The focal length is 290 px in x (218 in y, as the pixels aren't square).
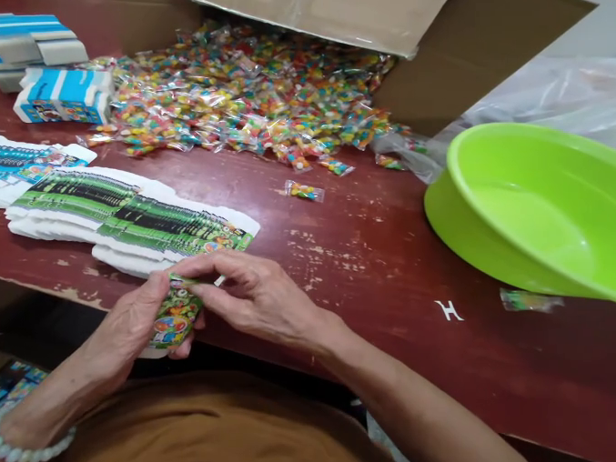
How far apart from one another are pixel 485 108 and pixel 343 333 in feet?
1.83

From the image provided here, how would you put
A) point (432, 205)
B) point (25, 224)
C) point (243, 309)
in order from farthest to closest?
point (432, 205)
point (25, 224)
point (243, 309)

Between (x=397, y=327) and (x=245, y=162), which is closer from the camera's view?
(x=397, y=327)

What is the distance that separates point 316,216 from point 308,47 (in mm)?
453

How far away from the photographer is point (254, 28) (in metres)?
0.47

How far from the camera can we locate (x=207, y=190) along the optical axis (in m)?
0.41

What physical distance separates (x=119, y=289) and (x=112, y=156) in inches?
10.52

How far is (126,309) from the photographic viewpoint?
0.740 feet

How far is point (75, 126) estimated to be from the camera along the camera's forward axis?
383 millimetres

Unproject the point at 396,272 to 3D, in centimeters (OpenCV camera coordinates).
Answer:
(11.4, 7.0, 45.8)

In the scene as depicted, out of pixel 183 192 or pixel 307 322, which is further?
pixel 183 192

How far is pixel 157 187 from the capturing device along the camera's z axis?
1.195ft

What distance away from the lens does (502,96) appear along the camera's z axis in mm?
554

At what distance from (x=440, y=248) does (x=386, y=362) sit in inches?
11.43

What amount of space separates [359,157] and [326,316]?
15.89 inches

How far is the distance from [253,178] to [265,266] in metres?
0.25

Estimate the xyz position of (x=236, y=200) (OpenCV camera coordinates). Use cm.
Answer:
(-10.7, -6.0, 42.0)

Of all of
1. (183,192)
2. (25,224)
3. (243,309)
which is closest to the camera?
(243,309)

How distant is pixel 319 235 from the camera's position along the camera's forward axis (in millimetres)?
442

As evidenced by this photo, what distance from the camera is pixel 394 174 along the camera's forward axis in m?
0.57

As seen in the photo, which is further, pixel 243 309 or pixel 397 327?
pixel 397 327

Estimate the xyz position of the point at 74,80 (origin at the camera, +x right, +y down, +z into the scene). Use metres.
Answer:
(-0.383, -0.328, 0.356)

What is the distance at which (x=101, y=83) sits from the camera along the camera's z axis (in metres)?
0.37
